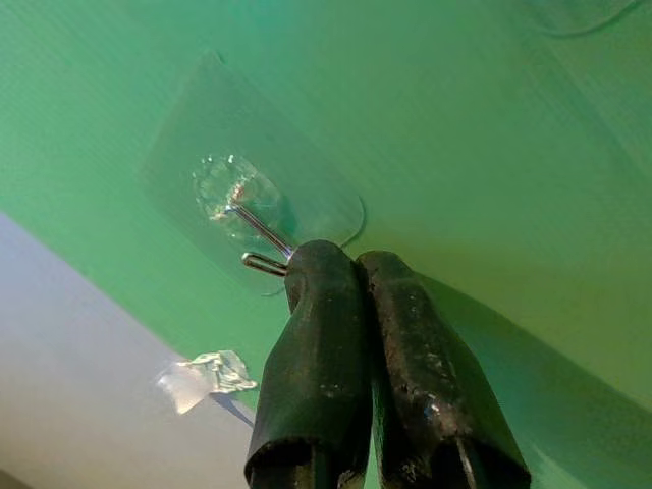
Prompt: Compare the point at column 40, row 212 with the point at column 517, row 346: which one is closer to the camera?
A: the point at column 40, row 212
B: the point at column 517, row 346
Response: B

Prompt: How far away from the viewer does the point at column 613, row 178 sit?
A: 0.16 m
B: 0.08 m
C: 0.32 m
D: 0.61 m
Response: B

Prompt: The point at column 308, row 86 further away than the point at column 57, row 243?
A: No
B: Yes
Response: A

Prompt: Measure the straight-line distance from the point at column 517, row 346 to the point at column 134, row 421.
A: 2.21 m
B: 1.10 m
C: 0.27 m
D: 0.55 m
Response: C

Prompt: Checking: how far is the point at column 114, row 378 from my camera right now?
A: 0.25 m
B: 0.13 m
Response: A

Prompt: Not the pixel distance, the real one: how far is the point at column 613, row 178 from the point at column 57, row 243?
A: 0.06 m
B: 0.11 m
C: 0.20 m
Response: C

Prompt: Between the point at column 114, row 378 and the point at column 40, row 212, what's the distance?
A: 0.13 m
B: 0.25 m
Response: A

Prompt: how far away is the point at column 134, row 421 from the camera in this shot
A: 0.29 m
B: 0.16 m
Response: A

